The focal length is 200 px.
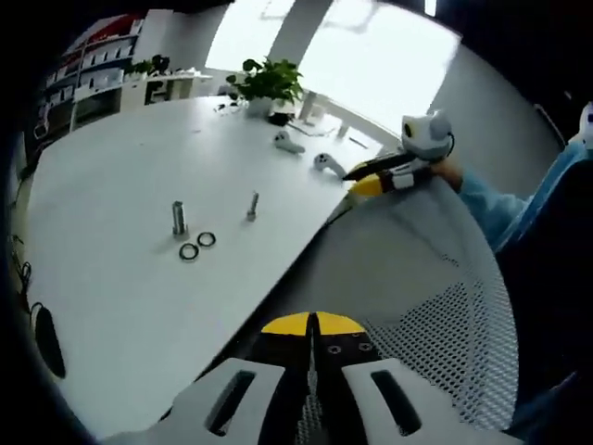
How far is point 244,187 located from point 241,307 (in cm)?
29.3

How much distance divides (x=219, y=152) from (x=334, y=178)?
1.321ft

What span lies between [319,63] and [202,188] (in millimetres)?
2707

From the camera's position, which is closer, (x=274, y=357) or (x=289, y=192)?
(x=274, y=357)

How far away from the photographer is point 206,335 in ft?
0.673

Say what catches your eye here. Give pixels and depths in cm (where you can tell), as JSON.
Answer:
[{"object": "white table", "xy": [111, 167]}, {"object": "thinner threaded stud", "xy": [252, 206], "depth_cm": 36.5}, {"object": "thick metal stud", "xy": [179, 218], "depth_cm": 26.6}, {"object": "potted plant", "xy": [269, 83], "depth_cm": 79.7}]

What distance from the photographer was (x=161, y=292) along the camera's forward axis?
8.40 inches

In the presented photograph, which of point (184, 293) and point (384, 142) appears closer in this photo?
point (184, 293)

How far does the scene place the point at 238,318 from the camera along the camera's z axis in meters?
0.242

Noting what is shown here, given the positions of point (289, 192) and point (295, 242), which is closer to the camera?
point (295, 242)

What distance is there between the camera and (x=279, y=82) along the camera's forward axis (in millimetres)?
804

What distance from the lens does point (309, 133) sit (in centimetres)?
99.5

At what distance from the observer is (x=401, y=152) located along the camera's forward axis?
0.296 meters

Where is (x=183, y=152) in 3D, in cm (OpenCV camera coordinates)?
(-36.8, -21.4, 46.7)

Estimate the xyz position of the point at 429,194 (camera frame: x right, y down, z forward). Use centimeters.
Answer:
(19.2, -4.9, 26.6)

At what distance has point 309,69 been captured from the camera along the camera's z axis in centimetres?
212.2

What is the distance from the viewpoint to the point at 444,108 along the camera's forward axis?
147.1 centimetres

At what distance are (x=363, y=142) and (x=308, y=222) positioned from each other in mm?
1189
